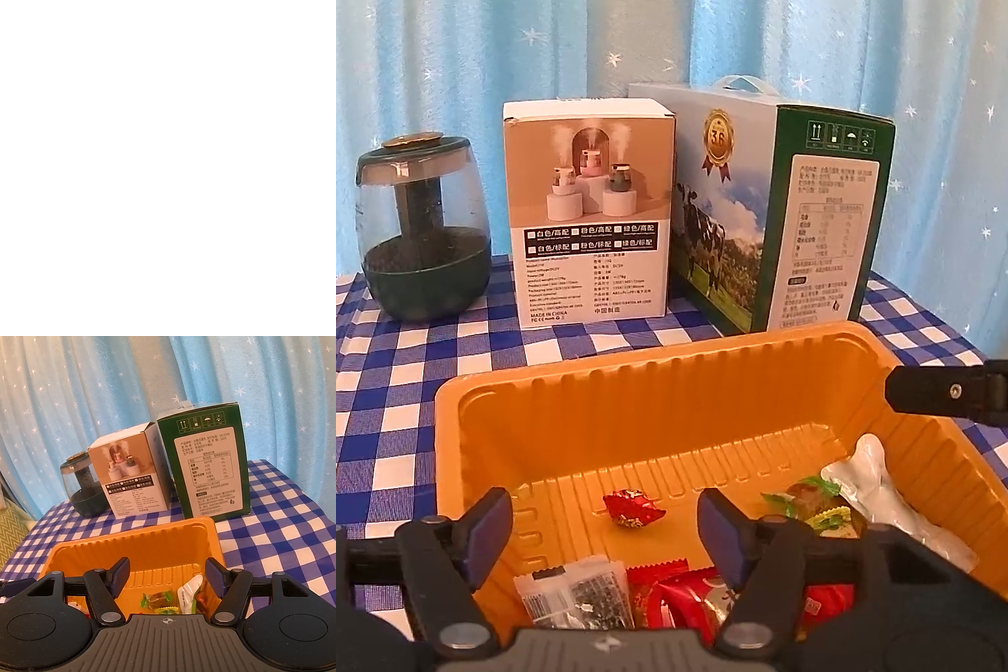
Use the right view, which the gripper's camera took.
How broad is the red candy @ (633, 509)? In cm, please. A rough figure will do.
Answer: Something like 2 centimeters.
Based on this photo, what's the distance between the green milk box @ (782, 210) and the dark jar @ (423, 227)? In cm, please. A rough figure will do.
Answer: Looks like 30 centimeters.
